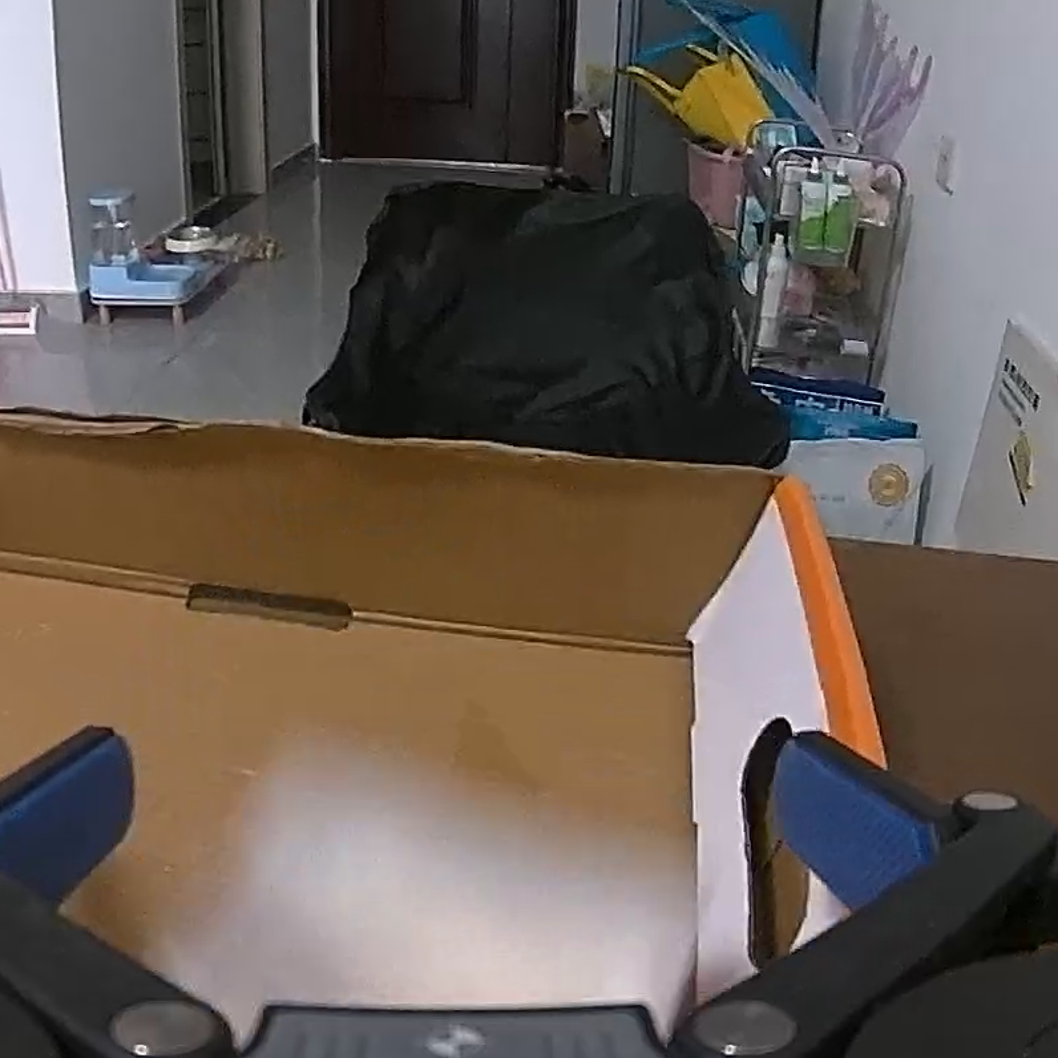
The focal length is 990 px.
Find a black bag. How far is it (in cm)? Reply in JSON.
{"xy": [517, 317], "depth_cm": 133.3}
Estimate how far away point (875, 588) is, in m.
0.36
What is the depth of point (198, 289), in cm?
272.4
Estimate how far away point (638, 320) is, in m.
1.31
